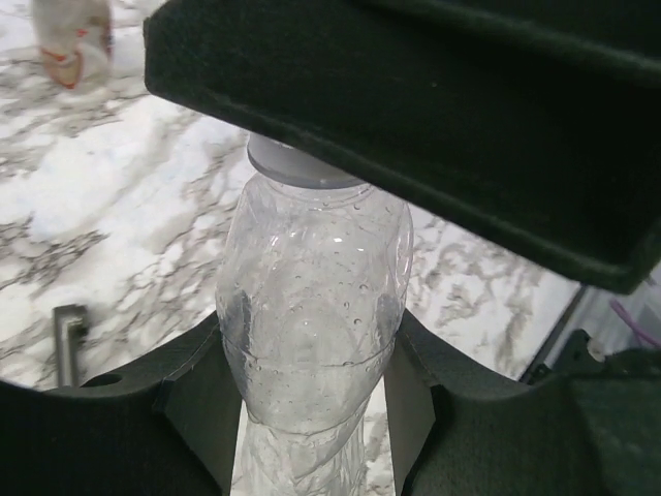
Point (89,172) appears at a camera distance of 36.0 cm.
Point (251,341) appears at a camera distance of 9.7 cm.
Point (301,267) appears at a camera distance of 9.0 cm.
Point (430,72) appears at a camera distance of 5.4 cm.
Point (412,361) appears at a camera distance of 8.8 cm.
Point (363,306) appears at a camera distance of 9.5 cm.
